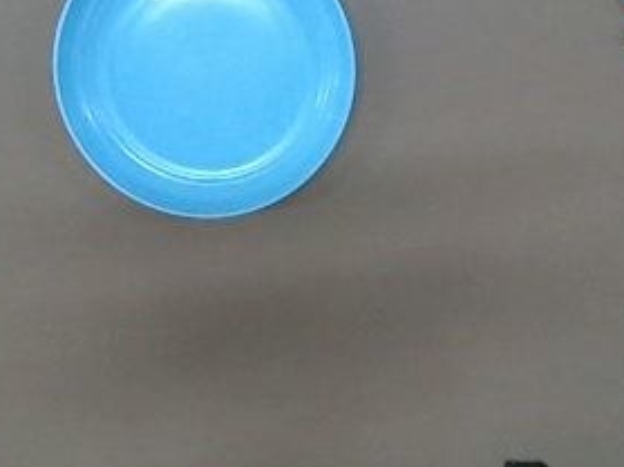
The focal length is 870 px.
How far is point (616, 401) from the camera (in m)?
0.641
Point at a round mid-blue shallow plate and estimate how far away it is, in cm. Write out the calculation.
Position in the image: (206, 68)
Endpoints: (52, 68), (356, 68)
Span in the image = 356 - 52 = 304 px
Physical span: about 19.9 cm
Distance from the camera = focal length * physical span / span in the image = 870 * 19.9 / 304 = 57.0 cm
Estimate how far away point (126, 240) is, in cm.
61.2
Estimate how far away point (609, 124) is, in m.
0.602
